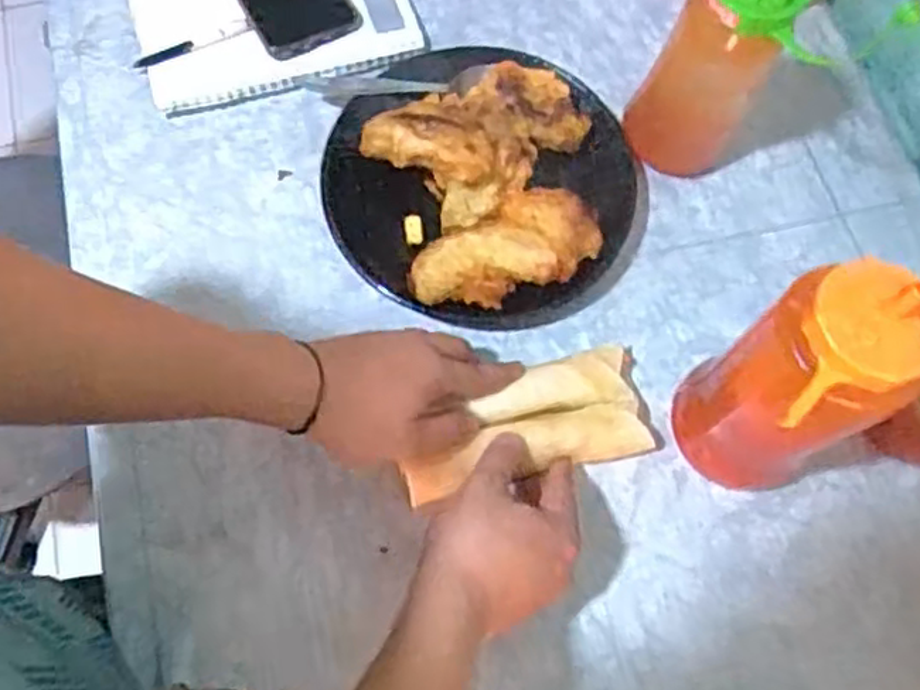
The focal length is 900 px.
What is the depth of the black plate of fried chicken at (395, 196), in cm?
63.1
